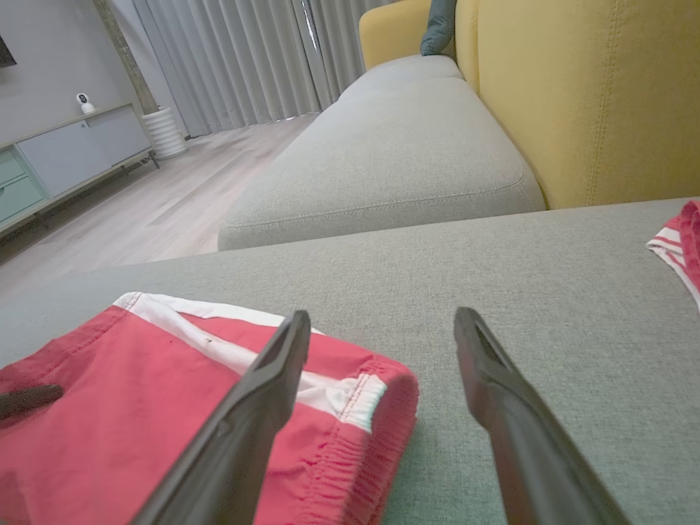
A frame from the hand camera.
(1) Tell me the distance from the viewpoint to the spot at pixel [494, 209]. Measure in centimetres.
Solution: 52.4 cm
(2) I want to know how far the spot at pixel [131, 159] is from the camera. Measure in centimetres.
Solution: 281.9 cm
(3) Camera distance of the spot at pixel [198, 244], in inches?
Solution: 58.9 in
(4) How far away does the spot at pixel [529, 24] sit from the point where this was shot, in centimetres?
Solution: 60.5 cm
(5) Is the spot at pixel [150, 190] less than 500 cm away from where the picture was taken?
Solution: yes
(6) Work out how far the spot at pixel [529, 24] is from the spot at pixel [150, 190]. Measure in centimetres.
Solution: 247.7 cm
